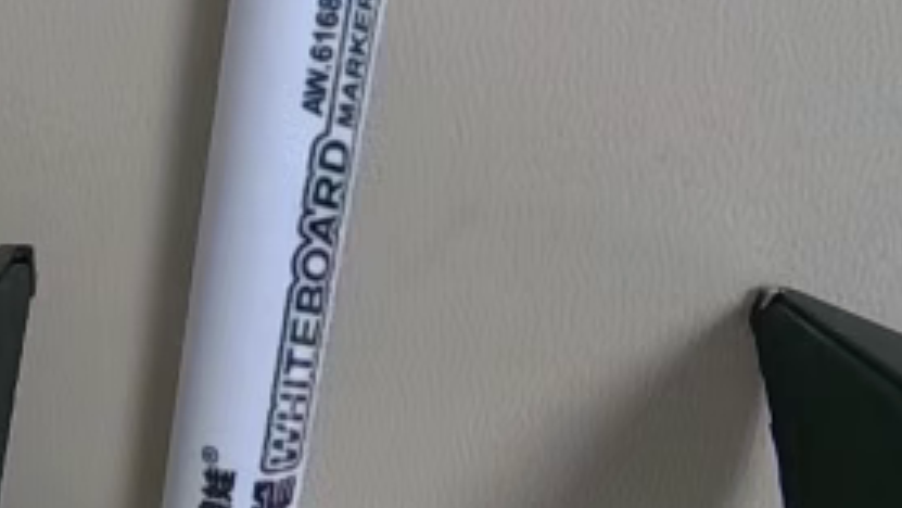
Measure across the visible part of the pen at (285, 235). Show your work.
Physical size ≈ 1.4 cm
Edges: (199, 223), (341, 243)
Size in pixels = √((341 − 199)² + (243 − 223)²) = 143 px
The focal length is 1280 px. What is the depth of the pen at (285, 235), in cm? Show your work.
Depth = focal length × physical size ÷ size in pixels = 1280 × 1.4 ÷ 143 = 12.5 cm
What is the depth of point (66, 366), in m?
0.138
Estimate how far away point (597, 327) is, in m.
0.131
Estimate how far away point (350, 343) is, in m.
0.134
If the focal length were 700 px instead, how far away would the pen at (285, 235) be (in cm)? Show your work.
Depth = focal length × physical size ÷ size in pixels = 700 × 1.4 ÷ 143 = 6.9 cm
